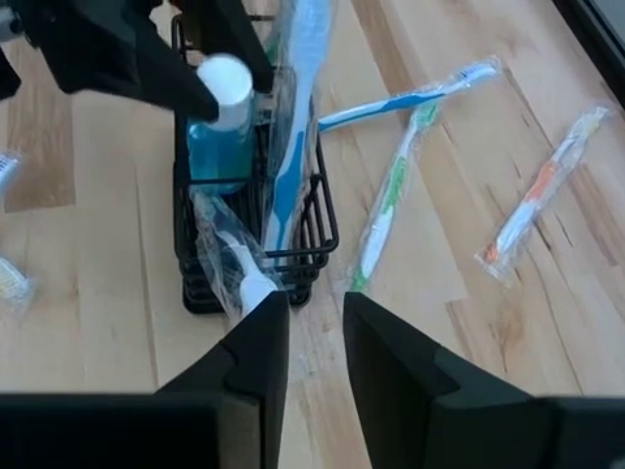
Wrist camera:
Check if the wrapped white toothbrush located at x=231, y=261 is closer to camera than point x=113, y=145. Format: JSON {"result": true}
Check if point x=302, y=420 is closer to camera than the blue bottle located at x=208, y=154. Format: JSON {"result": false}
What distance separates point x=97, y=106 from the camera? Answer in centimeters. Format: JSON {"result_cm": 31.7}
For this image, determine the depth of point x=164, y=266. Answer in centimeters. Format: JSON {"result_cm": 27.7}
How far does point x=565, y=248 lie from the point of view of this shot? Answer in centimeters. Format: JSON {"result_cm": 34.5}
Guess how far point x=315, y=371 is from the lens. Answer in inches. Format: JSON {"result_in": 10.6}
